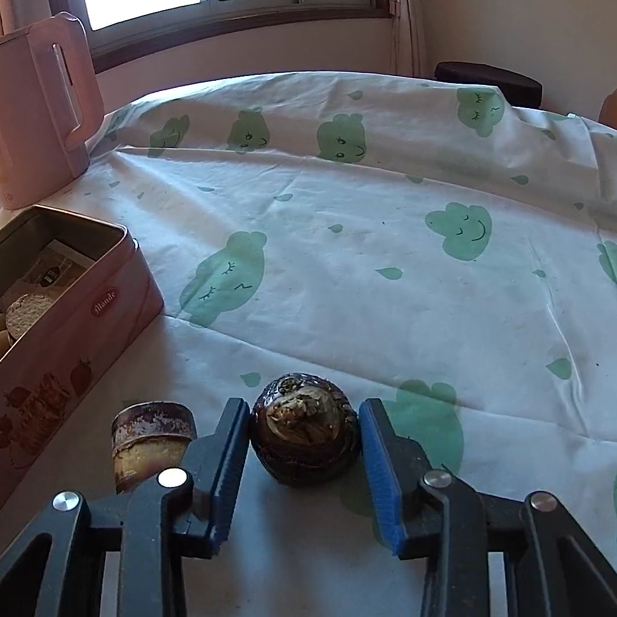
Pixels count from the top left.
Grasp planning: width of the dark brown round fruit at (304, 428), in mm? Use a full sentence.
Edge to edge, the dark brown round fruit at (304, 428) spans 35 mm.

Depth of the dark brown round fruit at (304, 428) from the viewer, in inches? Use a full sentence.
Relative to the camera, the dark brown round fruit at (304, 428) sits at a depth of 4.2 in.

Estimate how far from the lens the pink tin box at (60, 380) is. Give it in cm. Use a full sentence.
The depth of the pink tin box at (60, 380) is 13.6 cm.

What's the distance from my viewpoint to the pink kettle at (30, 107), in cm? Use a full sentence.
Measured from the camera, the pink kettle at (30, 107) is 26.6 cm away.

